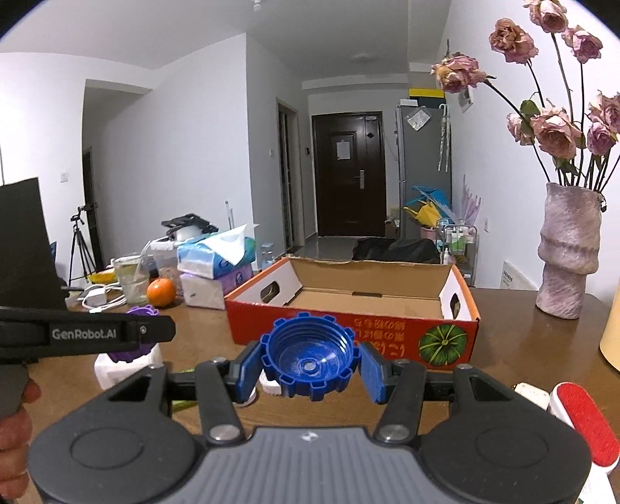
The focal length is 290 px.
From point <97, 256>, how far is point <392, 228> (cm)? Round it.
My estimate is 455 cm.
Need the closer of point <214, 185> and point <297, 344> to the camera.
Going with point <297, 344>.
Range to point <142, 306> (cm)? Round it.
The depth is 56 cm.
What's the camera-distance offset of point <97, 256> beyond point <498, 209> (cm)? Round it.
It's 217 cm farther away.
What's the z-distance of point <392, 228> from the camera (cm)? Round it.
Estimated at 423 cm.
the depth at point <221, 72> (cm)? Round it.
That's 232 cm.
distance from point <498, 209> to point <297, 344> (cm)? Round it.
The distance is about 164 cm.
